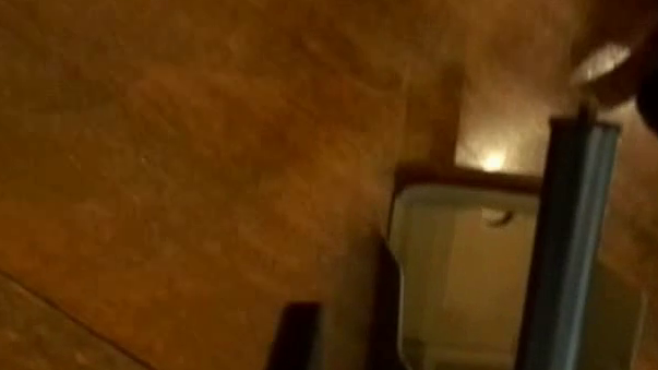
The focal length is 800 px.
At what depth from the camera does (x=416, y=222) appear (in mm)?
321

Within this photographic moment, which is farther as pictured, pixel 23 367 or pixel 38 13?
pixel 23 367

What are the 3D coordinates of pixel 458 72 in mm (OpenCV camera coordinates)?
(51, -44, 314)

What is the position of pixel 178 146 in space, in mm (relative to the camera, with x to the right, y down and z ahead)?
(-57, -14, 312)

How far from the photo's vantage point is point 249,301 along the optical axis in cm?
32.7

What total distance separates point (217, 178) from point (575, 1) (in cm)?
15.5

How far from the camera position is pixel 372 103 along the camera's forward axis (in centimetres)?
31.3

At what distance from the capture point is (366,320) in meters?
0.333

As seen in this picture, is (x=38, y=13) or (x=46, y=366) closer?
(x=38, y=13)

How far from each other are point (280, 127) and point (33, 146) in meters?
0.092

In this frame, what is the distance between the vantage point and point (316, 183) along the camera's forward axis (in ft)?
1.045

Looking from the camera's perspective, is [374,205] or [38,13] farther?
[374,205]

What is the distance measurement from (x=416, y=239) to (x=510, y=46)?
0.084 meters

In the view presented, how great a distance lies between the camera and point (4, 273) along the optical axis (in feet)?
1.043

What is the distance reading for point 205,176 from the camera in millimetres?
315

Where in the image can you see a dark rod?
(570, 289)

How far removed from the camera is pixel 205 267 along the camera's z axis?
32.3 cm

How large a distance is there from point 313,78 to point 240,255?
0.250 ft
